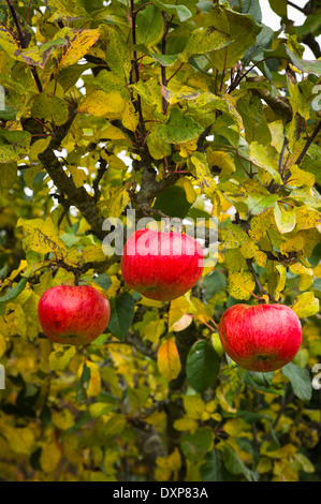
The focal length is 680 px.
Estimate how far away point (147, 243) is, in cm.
60.7
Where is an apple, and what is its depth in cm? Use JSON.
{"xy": [260, 336], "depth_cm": 63.4}
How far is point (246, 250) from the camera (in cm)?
65.5
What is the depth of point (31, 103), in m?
0.62
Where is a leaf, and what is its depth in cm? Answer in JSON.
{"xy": [202, 366], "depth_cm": 83.4}
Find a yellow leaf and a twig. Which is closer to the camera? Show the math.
Yellow leaf: pixel (42, 236), depth: about 69.5 cm
Twig: pixel (163, 53), depth: about 61.3 cm
Compare the depths: 61.3 < 69.5
Answer: twig
